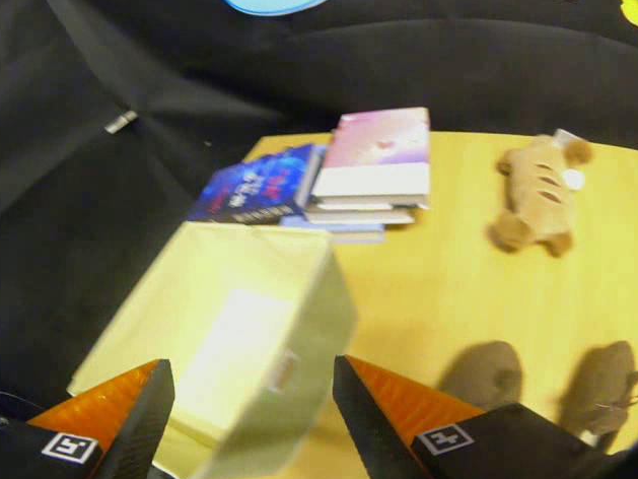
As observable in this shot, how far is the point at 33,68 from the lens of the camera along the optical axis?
1.969 ft

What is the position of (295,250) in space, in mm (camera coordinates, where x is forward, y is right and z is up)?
(346, -24, -13)

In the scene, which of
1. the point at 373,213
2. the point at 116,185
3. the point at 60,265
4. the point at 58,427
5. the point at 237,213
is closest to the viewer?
the point at 58,427

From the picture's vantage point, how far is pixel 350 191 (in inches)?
17.72

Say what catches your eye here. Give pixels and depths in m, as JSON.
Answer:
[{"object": "pale cream storage box", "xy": [234, 338], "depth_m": 0.439}, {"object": "tan plush toy", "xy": [534, 191], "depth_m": 0.382}, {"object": "wooden table", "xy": [468, 277], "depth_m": 0.407}]

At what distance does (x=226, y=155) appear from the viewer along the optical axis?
1.072 meters

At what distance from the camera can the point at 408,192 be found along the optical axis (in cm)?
41.6

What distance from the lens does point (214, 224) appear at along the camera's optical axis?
363 millimetres

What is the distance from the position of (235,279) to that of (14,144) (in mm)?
838

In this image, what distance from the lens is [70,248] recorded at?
0.773 metres

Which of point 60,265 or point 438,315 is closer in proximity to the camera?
point 438,315

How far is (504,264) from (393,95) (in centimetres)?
49.2

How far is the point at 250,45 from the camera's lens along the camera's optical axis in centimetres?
66.4

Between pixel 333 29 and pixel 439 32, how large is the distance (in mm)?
225

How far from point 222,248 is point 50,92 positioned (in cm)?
90.8

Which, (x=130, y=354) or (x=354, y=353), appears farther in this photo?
(x=354, y=353)

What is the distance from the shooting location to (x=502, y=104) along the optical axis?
570 millimetres

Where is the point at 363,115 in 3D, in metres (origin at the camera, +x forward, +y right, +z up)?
(0.606, 0.096, 0.274)
